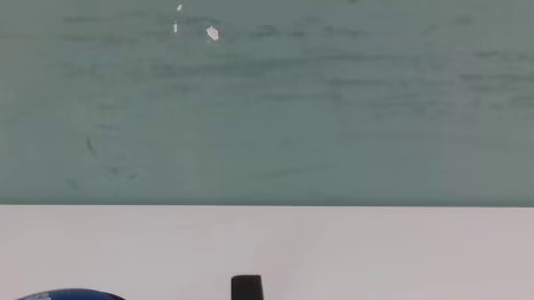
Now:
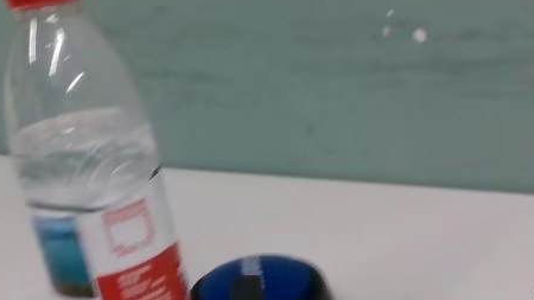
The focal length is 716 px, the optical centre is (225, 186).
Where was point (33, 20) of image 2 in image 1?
out of view
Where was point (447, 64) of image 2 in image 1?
[244, 66]
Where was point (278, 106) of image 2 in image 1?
[48, 118]
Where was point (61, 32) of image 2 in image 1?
out of view
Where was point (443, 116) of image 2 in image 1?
[240, 125]
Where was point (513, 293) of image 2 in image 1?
out of view
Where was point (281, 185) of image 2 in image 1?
[56, 213]
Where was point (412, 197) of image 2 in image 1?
[211, 216]
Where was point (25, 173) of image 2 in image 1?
out of view
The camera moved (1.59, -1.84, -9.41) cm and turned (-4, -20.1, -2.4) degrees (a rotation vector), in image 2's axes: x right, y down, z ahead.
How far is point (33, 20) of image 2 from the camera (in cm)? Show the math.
In image 1: out of view, so can't triangulate
Depth by eye ≈ 30.6 cm
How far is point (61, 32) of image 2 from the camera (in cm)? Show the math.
In image 1: out of view, so can't triangulate
Depth by eye ≈ 30.5 cm
